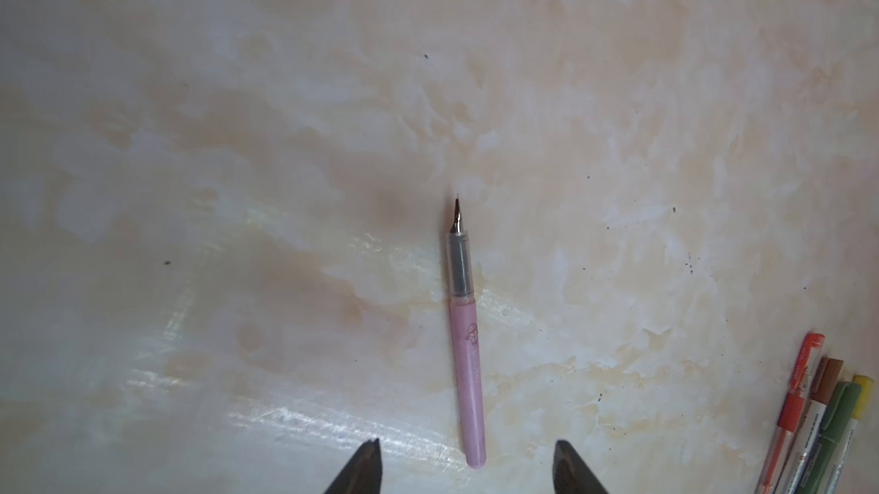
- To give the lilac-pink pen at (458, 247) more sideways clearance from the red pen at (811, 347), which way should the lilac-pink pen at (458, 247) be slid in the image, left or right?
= left
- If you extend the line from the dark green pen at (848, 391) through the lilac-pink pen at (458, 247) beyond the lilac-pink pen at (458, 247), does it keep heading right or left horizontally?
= left
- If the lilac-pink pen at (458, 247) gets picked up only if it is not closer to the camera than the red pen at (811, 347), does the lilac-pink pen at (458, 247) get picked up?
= no
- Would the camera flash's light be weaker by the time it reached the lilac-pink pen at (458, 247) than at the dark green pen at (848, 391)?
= no
